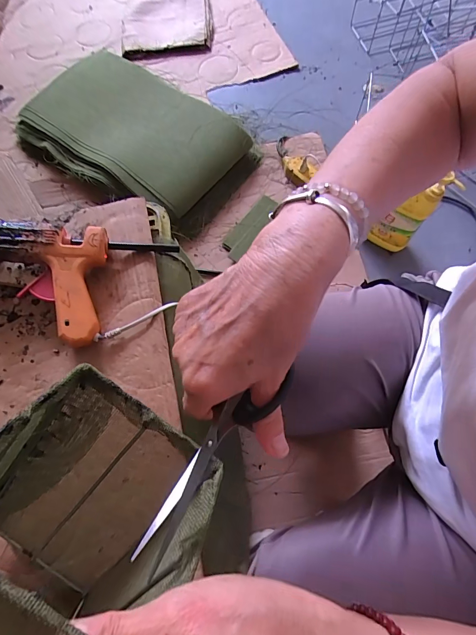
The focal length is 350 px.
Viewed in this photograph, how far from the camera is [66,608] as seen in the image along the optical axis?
0.367 m

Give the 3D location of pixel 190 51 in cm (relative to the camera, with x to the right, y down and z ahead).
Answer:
(-15.0, -84.0, 111.7)

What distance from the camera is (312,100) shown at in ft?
3.419

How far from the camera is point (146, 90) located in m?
0.920

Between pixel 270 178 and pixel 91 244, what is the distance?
0.622 metres

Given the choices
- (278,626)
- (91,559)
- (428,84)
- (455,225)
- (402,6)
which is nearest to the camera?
(278,626)

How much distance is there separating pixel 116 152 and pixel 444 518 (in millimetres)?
968

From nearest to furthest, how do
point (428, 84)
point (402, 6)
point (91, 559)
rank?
point (428, 84)
point (91, 559)
point (402, 6)

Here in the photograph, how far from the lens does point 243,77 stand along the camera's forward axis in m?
1.062

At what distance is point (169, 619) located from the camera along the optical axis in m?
0.164

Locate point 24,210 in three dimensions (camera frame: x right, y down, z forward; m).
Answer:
(-0.570, -0.285, 0.945)

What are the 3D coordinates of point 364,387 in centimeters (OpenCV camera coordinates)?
(12.7, 7.0, 35.5)

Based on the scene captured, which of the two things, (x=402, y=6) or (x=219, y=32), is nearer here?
(x=402, y=6)

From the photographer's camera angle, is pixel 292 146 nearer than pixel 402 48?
Yes

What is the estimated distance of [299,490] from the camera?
69.9 centimetres

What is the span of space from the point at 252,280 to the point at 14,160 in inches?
43.27

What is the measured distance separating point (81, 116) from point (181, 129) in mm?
253

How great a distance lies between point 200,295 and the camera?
222mm

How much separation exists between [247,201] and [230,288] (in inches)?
30.66

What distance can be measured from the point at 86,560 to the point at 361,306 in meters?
0.400

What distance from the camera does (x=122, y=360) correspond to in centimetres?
45.8

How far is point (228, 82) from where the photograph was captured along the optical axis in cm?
105.7

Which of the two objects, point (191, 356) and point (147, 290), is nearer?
point (191, 356)
